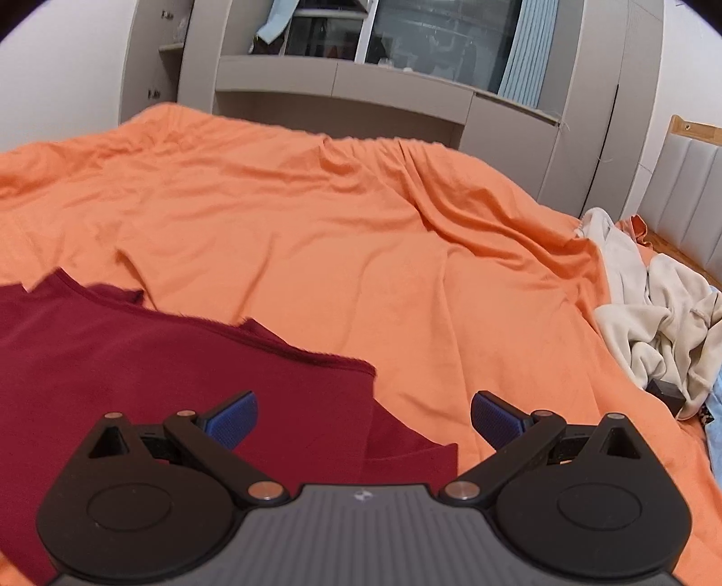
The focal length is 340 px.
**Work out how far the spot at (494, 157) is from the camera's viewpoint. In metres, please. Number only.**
1.446

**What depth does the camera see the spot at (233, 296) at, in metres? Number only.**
0.350

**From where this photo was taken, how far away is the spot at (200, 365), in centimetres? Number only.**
24.0

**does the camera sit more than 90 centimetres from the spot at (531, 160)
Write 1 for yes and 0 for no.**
1

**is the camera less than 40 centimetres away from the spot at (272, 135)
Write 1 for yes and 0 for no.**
0

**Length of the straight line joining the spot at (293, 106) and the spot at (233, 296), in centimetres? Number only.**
170.6

